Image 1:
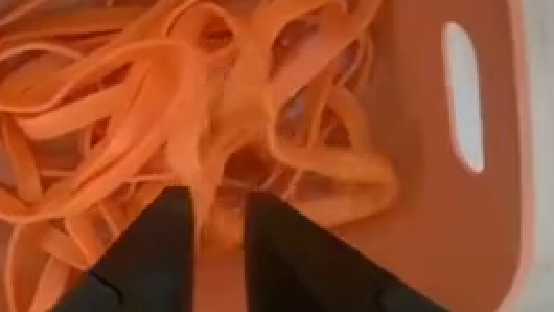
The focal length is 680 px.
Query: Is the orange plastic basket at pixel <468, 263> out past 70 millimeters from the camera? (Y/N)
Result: Y
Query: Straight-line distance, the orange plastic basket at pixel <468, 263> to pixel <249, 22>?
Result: 68 millimeters
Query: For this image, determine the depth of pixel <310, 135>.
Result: 170 millimeters
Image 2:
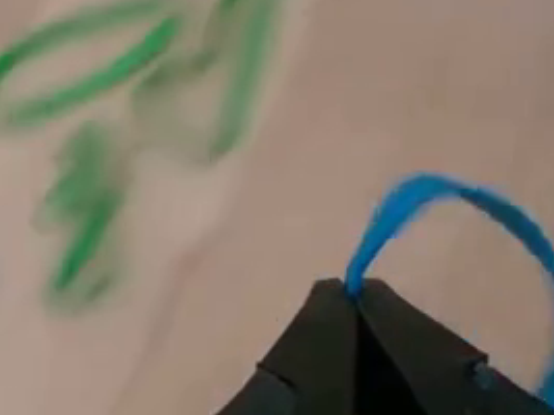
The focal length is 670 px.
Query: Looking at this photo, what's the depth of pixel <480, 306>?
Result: 207 millimeters
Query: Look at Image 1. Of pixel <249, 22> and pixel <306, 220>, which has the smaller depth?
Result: Pixel <306, 220>
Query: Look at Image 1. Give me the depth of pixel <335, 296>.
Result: 74 millimeters
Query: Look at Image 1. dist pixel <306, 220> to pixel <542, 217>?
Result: 141 millimeters
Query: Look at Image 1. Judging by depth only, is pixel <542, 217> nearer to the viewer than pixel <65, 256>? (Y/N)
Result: N
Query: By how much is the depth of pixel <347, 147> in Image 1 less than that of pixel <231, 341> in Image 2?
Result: 33 millimeters
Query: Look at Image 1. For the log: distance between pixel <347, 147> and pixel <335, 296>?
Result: 107 millimeters
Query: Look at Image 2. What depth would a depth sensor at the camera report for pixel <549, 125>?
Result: 216 millimeters
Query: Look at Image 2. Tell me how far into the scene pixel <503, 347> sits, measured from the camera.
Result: 204 millimeters
